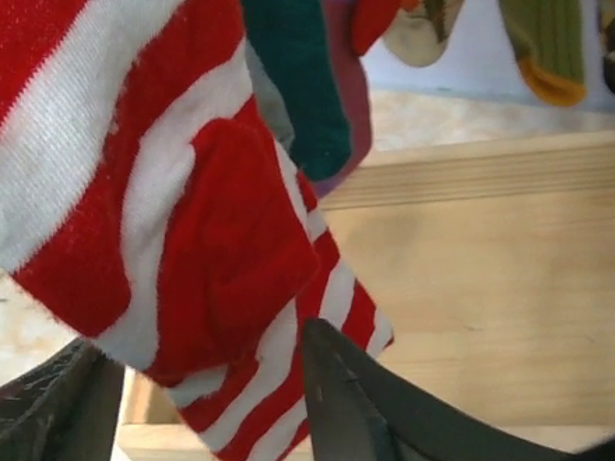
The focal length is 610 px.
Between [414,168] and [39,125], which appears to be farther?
[414,168]

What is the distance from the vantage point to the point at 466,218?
491 millimetres

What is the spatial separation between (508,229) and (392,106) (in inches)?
7.15

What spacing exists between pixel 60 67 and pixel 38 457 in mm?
54

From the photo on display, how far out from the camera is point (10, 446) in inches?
2.74

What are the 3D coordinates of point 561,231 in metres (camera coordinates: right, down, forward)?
(0.184, 0.001, 0.470)

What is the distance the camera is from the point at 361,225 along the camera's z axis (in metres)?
0.504

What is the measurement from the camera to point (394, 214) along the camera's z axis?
50.5 centimetres

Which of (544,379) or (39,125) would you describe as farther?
(544,379)

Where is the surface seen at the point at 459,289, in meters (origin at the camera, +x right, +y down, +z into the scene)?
(0.108, 0.043, 0.452)

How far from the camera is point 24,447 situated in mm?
74

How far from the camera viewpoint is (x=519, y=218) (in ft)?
1.585

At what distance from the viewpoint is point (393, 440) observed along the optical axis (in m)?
0.078

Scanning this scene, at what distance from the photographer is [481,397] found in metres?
0.398

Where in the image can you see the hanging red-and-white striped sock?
[197,222]

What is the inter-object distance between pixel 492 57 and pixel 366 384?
1.755ft

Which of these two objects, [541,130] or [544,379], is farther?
[541,130]

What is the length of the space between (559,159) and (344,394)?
41.7 cm
